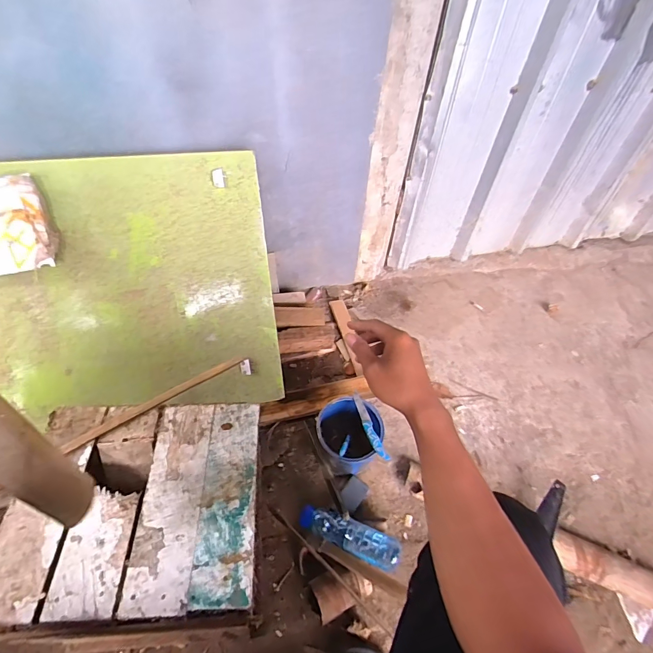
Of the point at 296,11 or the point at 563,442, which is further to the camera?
the point at 563,442

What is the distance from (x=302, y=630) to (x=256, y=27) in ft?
3.92

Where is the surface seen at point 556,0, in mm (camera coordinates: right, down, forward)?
(527, -746, 883)

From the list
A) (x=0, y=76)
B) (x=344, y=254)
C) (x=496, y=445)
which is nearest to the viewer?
(x=0, y=76)

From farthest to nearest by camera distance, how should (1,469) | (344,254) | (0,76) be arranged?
(344,254)
(0,76)
(1,469)

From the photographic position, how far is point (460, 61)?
0.93 meters

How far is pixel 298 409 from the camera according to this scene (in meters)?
1.05

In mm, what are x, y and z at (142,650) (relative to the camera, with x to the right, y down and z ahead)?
(-338, 595, 708)

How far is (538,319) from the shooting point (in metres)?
1.40

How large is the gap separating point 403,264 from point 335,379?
0.57m

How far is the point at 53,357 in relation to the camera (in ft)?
2.80

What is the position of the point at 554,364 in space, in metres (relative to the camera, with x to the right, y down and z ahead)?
(0.769, 0.129, 1.299)

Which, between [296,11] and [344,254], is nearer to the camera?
[296,11]

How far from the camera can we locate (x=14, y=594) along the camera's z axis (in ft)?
1.56

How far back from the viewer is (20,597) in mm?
474

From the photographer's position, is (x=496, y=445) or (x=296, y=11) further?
(x=496, y=445)

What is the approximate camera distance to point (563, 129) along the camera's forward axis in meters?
1.18

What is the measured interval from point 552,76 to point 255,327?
102.2cm

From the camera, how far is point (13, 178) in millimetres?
753

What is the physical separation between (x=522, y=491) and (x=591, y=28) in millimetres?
1173

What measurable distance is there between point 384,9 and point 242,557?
1036mm

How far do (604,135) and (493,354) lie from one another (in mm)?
778

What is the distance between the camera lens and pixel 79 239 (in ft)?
2.71
